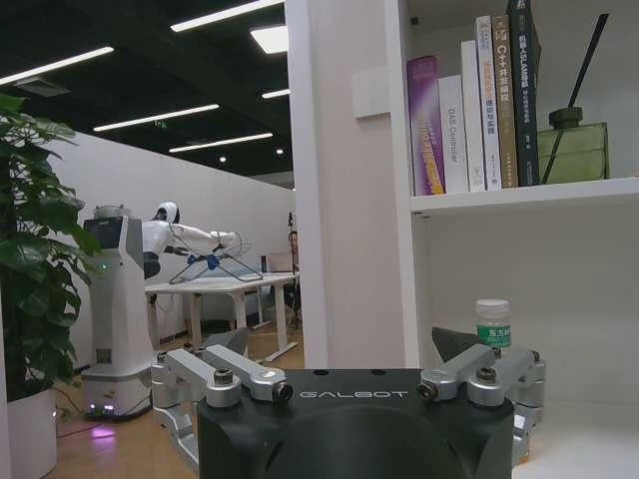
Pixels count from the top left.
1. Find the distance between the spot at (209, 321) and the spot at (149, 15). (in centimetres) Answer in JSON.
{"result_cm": 350.8}
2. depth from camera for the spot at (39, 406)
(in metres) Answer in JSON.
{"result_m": 1.810}
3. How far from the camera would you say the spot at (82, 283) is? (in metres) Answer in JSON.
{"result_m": 3.189}
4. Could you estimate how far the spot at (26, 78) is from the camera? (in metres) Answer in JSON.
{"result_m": 5.674}
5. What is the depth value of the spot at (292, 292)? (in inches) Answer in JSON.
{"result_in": 190.6}
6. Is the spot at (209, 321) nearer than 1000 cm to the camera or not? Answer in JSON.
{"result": true}
